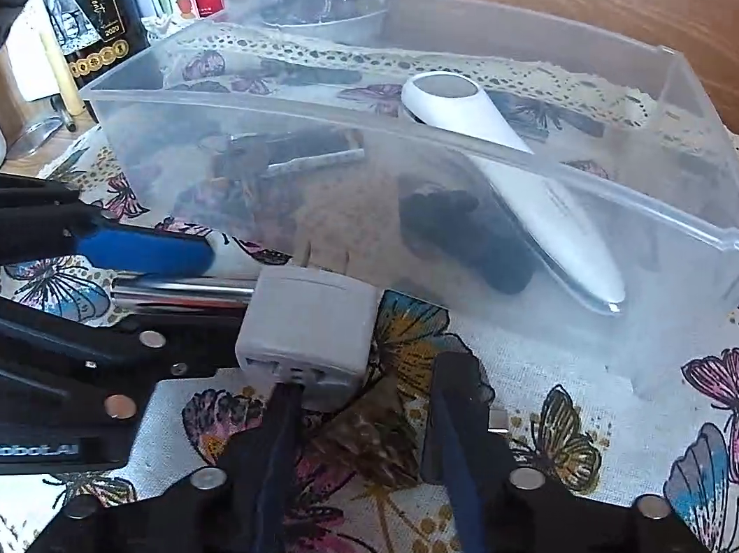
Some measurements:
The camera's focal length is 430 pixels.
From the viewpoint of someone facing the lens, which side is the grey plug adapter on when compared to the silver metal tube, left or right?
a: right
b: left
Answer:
b
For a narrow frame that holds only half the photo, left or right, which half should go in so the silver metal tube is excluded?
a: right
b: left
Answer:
a
